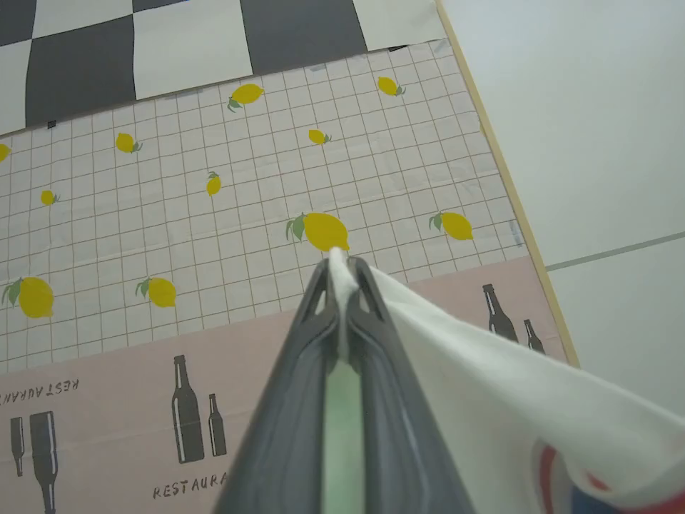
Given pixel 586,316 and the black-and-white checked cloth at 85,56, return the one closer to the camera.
pixel 586,316
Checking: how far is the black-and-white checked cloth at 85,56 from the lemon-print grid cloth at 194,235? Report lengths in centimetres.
54.8cm
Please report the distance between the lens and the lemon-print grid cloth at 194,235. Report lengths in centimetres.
68.3cm
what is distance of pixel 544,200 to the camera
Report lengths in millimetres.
715mm
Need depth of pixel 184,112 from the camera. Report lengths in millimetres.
741mm
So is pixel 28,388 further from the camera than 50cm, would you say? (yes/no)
yes
